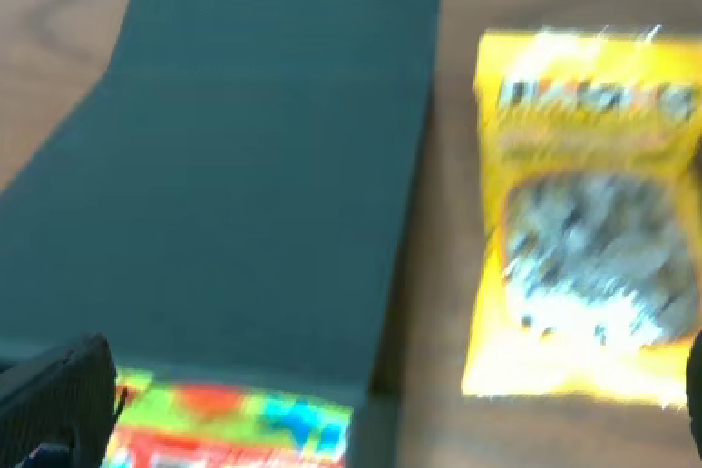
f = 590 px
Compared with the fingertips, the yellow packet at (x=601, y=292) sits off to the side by 8.6 cm right.
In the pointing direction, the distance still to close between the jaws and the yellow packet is 12.8 cm.
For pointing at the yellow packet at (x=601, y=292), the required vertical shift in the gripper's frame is down.
